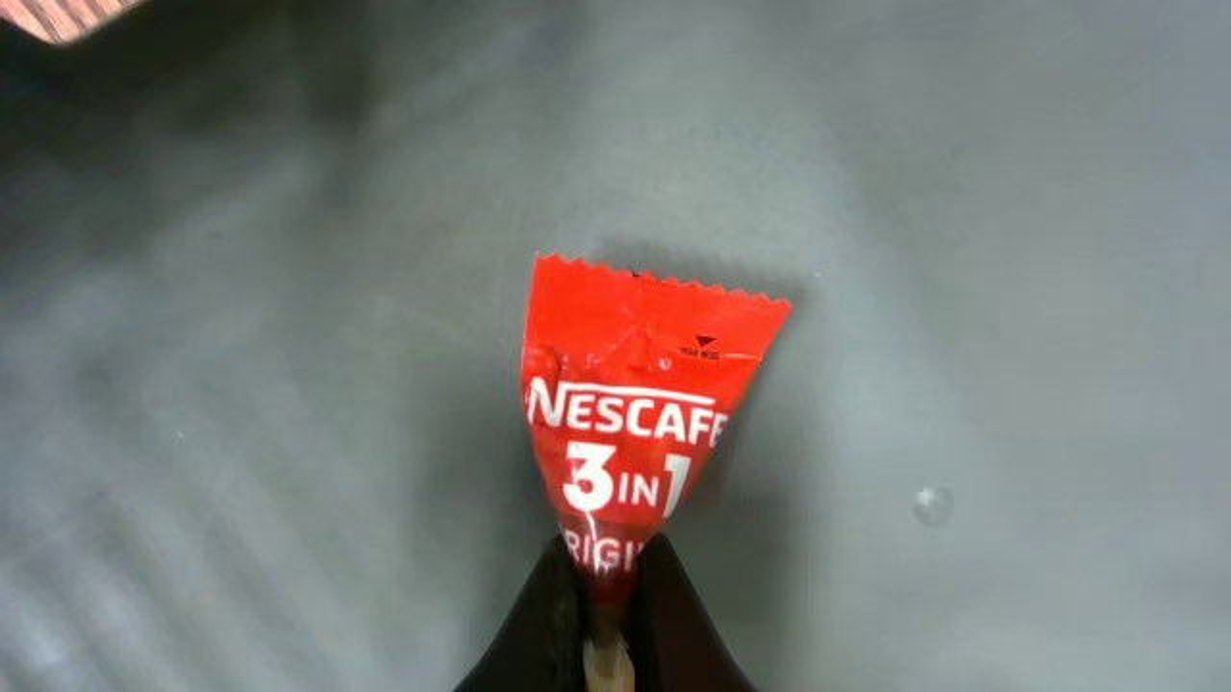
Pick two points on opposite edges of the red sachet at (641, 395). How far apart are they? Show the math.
Actual size: about 4.5 cm
Edge pixels: (603, 601), (663, 280)
Apparent size = sqrt((663 - 603)^2 + (601 - 280)^2) = 327 px
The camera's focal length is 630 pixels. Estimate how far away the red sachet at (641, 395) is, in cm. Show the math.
Distance = focal length * actual size / apparent size = 630 * 4.5 / 327 = 8.7 cm
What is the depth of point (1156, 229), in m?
0.097
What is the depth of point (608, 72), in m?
0.091
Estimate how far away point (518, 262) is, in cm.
9.3
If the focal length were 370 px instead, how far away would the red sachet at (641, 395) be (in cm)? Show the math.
Distance = focal length * actual size / apparent size = 370 * 4.5 / 327 = 5.1 cm
